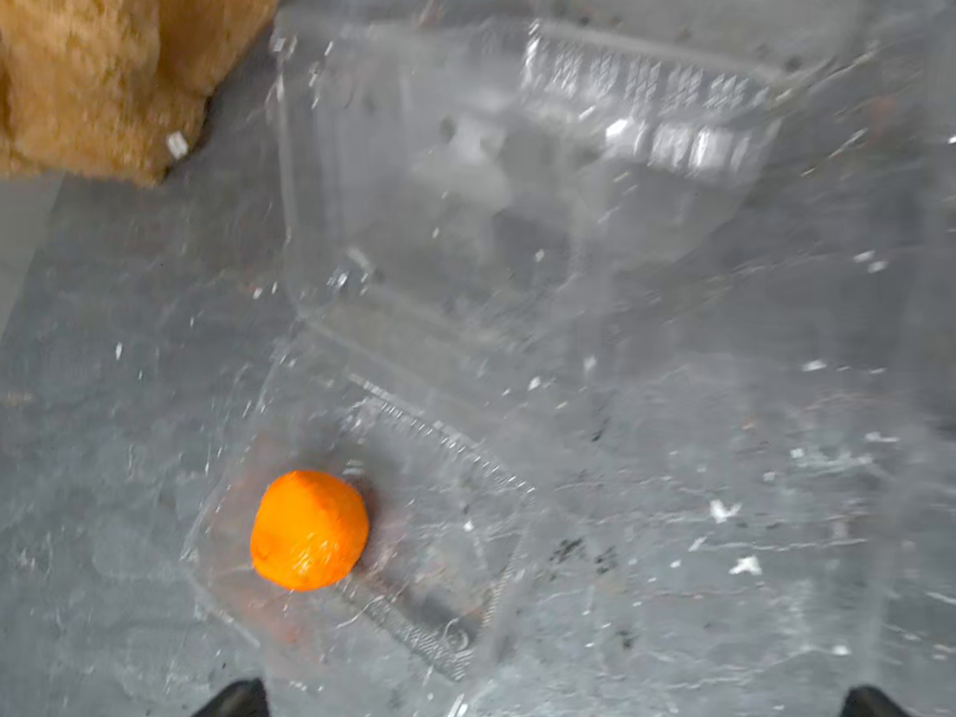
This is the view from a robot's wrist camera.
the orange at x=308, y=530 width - 5.6 centimetres
